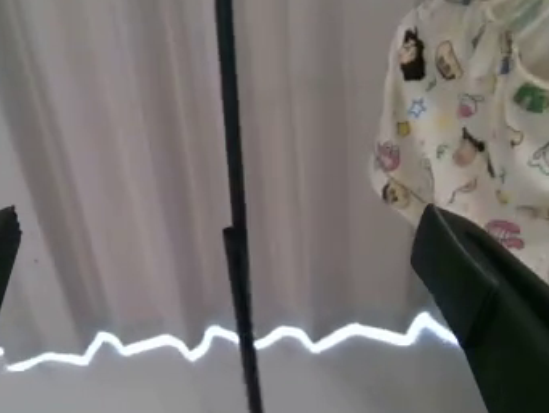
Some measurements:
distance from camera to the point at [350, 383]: 1.4m
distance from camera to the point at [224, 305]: 1.5m
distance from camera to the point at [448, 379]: 1.4m
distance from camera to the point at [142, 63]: 1.1m
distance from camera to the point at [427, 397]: 1.4m
